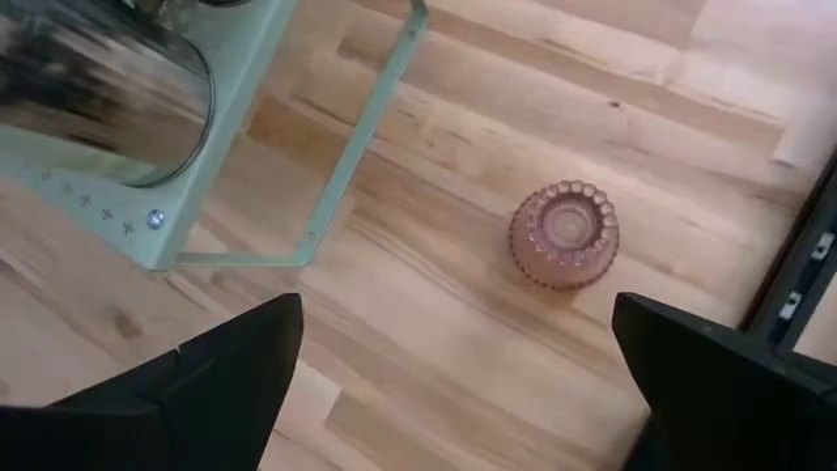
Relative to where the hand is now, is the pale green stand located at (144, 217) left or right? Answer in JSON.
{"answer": "left"}

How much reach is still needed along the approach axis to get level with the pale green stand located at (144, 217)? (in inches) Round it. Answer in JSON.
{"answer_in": 4}

